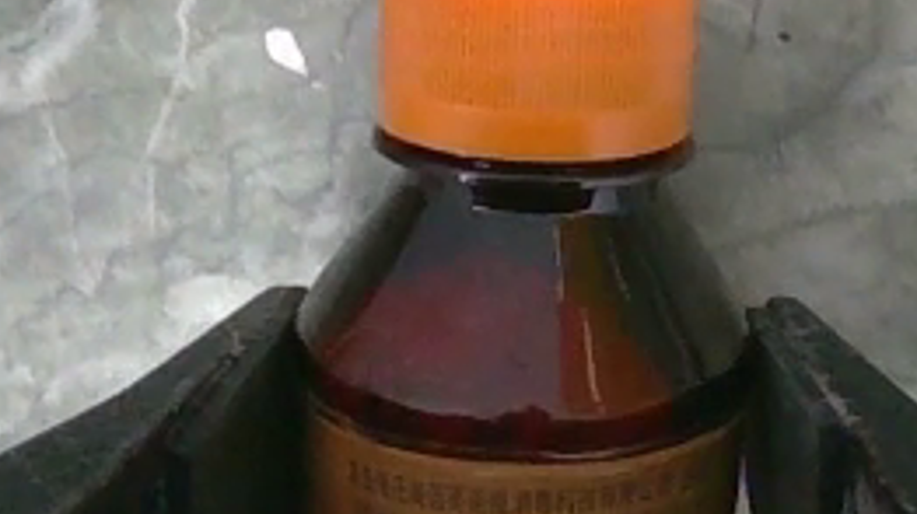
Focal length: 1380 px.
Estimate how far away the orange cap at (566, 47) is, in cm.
12.5
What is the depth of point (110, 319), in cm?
16.6
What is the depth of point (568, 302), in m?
0.122
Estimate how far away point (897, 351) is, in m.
0.154
